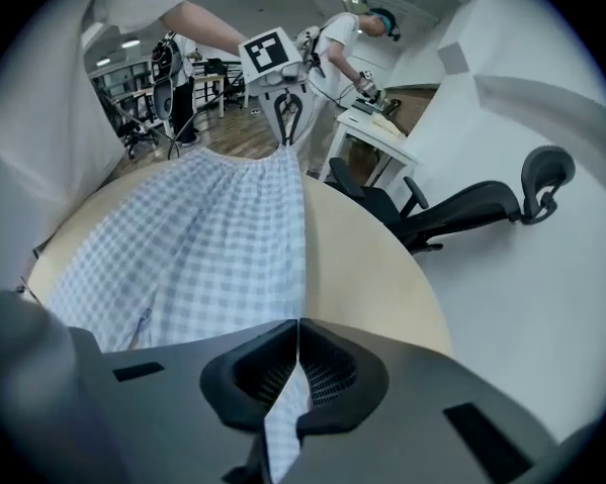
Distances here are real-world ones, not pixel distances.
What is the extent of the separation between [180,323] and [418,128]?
5.791 ft

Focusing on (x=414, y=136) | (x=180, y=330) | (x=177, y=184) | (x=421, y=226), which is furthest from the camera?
(x=414, y=136)

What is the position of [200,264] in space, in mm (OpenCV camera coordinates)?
(-143, 31, 190)

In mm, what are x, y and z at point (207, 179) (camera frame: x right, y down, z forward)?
(-185, -123, 259)

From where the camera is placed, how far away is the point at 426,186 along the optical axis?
934 millimetres

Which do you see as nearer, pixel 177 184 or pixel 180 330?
pixel 180 330

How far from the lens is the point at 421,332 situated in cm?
21.8

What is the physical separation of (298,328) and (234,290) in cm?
12.5

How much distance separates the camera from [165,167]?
0.263 meters

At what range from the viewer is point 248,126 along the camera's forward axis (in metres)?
2.006

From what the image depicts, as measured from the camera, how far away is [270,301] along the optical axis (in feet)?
0.616

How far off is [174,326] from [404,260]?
414 millimetres

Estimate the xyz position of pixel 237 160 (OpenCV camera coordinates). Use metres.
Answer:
(-0.154, -0.194, 0.322)

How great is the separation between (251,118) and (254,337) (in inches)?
126.94

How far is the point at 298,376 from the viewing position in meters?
0.151

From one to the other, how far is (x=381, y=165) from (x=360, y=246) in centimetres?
178.7

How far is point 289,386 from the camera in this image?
144 mm

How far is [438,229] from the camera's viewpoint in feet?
1.833

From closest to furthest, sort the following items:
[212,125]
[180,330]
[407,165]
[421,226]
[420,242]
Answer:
[180,330], [421,226], [420,242], [407,165], [212,125]

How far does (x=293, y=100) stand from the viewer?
0.711ft

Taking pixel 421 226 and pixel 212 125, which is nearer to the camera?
pixel 421 226

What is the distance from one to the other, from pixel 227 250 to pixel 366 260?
0.237 m

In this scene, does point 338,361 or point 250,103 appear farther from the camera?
point 250,103
